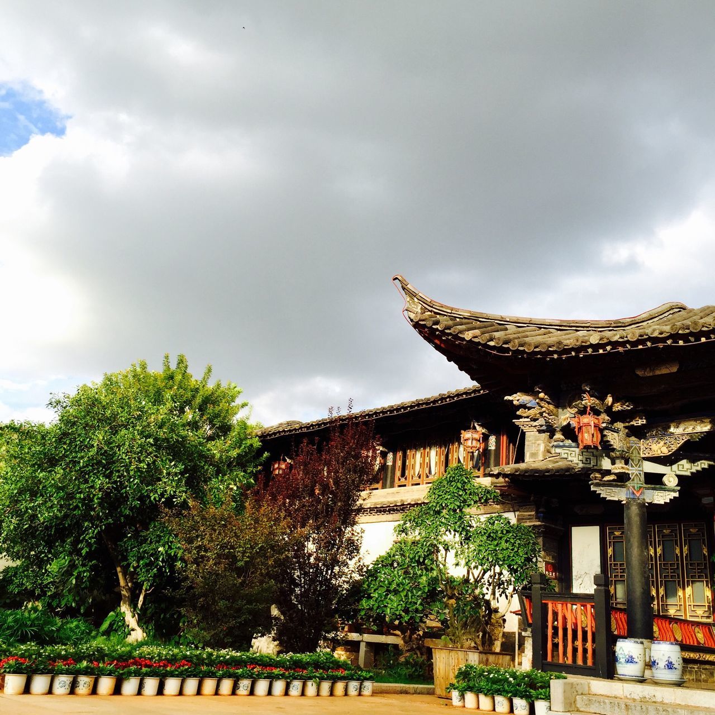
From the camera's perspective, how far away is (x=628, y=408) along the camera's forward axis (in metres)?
8.12

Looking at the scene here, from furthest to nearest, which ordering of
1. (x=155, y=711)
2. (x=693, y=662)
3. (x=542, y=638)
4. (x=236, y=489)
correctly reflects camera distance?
(x=236, y=489) > (x=693, y=662) > (x=542, y=638) > (x=155, y=711)

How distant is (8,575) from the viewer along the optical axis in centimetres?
1462

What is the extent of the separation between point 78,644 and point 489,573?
7.00 metres

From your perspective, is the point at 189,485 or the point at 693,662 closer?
the point at 693,662

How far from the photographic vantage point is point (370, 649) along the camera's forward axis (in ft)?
50.0

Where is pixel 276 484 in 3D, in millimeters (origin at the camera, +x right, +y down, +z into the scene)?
(-1474, 2311, 12898)

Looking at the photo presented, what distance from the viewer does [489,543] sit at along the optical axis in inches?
463

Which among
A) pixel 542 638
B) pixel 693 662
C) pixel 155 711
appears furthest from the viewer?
pixel 693 662

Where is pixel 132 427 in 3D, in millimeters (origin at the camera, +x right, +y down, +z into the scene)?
(-4346, 1341, 13617)

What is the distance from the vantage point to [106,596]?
48.1 feet

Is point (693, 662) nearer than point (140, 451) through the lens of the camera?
Yes

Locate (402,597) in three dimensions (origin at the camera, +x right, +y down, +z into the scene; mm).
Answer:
(752, 4022, 11812)

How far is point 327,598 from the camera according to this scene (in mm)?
11672

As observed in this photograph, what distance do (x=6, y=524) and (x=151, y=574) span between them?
10.2 ft

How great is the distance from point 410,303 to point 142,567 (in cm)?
743

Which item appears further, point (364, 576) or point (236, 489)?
point (236, 489)

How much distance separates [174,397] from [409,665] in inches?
359

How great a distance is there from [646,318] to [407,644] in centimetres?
881

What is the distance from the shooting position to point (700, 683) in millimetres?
10117

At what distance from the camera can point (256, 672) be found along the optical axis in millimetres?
9523

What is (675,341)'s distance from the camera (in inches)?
292

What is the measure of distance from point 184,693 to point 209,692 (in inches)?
13.5
